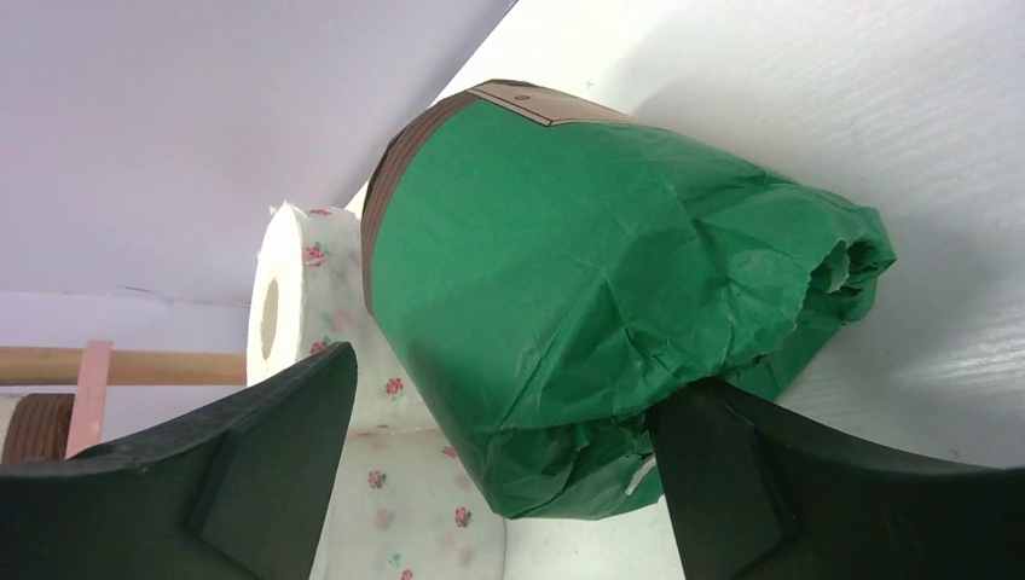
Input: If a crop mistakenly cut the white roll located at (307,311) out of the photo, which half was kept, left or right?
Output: right
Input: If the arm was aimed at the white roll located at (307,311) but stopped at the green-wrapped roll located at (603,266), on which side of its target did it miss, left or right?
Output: right
